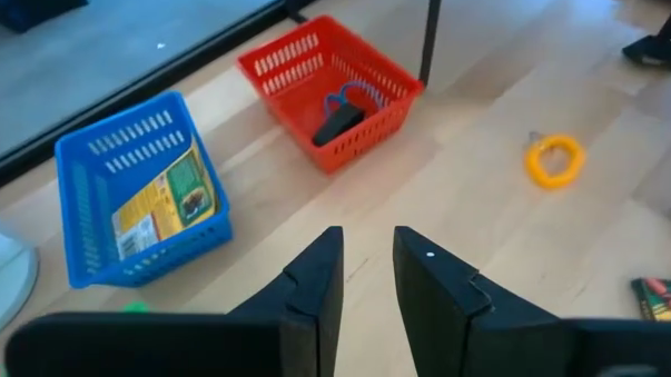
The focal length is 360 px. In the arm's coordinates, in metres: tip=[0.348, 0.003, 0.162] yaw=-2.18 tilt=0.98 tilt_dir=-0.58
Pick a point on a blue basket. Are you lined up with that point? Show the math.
Blue basket: pixel (166, 204)
Going straight down, the gripper lands at: (362, 352)
Gap right in the picture ≈ -0.154 m
Gap up in the picture ≈ 0.107 m
Picture right, in the arm's axes = (cos(yaw), sin(yaw)) = (cos(-2.18), sin(-2.18)) = (-0.572, -0.820)
Picture up, in the arm's axes = (-sin(yaw), cos(yaw)) = (0.820, -0.572)
Move = gap right · picture right + gap up · picture up = -0.154 · (-0.572, -0.820) + 0.107 · (0.820, -0.572) = (0.176, 0.065) m
New position = tip + move = (0.348, 0.003) + (0.176, 0.065) = (0.524, 0.068) m
Length of the move = √(0.176² + 0.065²) = 0.188 m
Lined up (within 0.02 m)? 0.188 ≥ 0.02, so no
